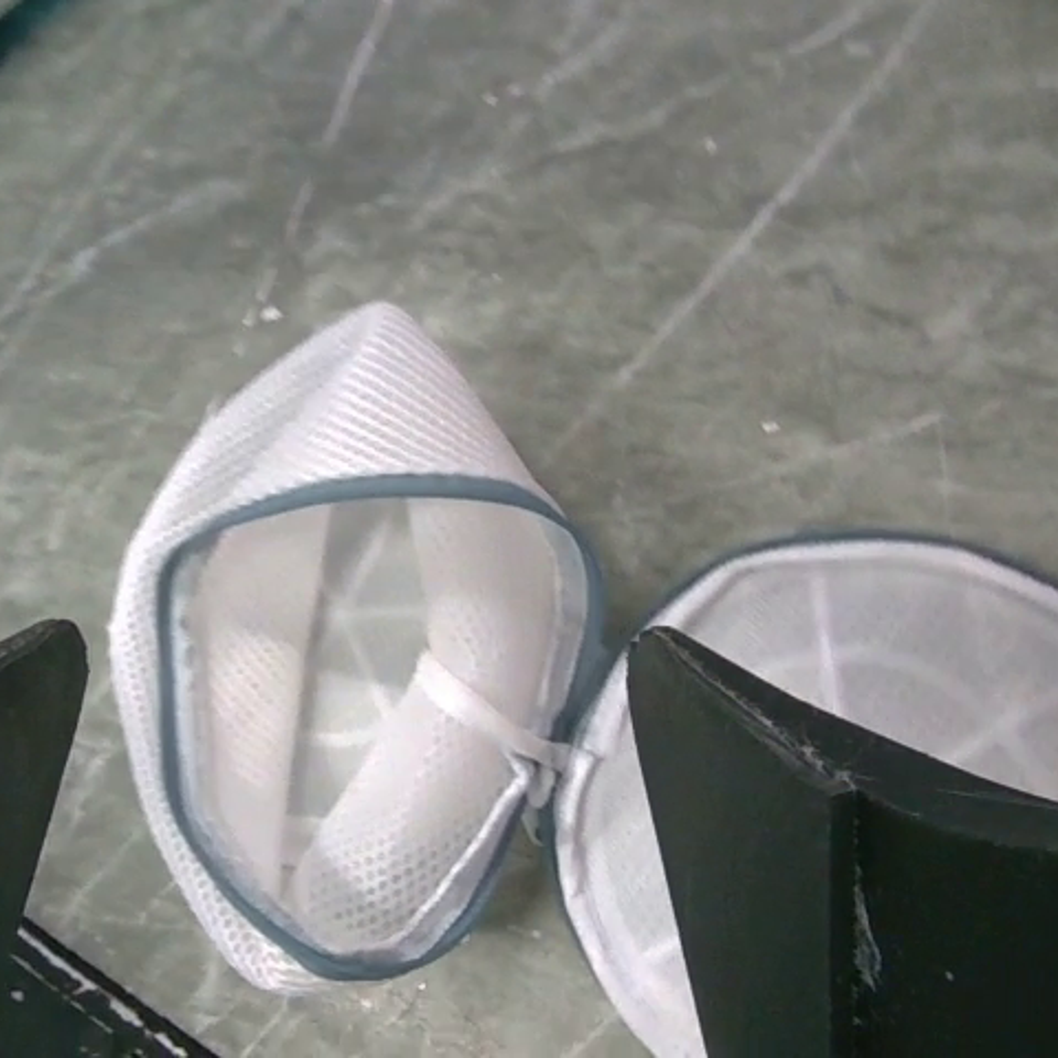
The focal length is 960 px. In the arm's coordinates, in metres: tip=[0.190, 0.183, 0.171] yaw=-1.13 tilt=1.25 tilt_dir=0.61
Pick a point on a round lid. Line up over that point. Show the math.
Round lid: at (909, 633)
Spot straight below the gripper: (605, 743)
Gap right in the image ≈ 0.083 m
Gap up in the image ≈ 0.025 m
Image right, in the arm's axes = (cos(yaw), sin(yaw)) = (cos(-1.13), sin(-1.13)) = (0.427, -0.904)
Image up, in the arm's axes = (-sin(yaw), cos(yaw)) = (0.904, 0.427)
Move = gap right × image right + gap up × image up = 0.083 × (0.427, -0.904) + 0.025 × (0.904, 0.427) = (0.058, -0.064) m
New position = tip + move = (0.190, 0.183) + (0.058, -0.064) = (0.248, 0.119) m
Length of the move = √(0.058² + (-0.064)²) = 0.086 m
Lined up before moving (within 0.02 m)? 0.086 ≥ 0.02, so no
